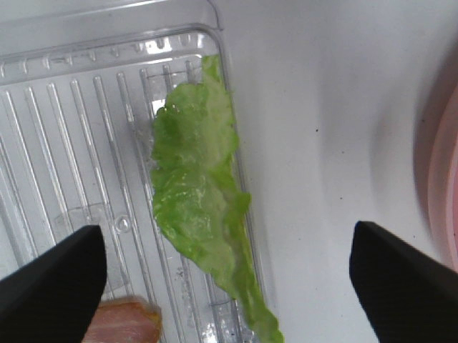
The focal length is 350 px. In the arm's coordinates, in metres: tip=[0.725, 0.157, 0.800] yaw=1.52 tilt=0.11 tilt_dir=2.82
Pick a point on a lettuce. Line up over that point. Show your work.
Lettuce: at (197, 194)
Going straight down, the gripper lands at: (222, 195)
Error right in the picture ≈ -0.012 m
Error up in the picture ≈ -0.001 m
Picture right, in the arm's axes = (cos(yaw), sin(yaw)) = (cos(1.52), sin(1.52)) = (0.051, 0.999)
Picture up, in the arm's axes = (-sin(yaw), cos(yaw)) = (-0.999, 0.051)
Move = error right × picture right + error up × picture up = -0.012 × (0.051, 0.999) + (-0.001) × (-0.999, 0.051) = (0.000, -0.012) m
New position = tip + move = (0.725, 0.157) + (0.000, -0.012) = (0.725, 0.145) m
Length of the move = √(0.000² + (-0.012)²) = 0.012 m
Lined up before moving (within 0.02 m)? 0.012 < 0.02, so yes
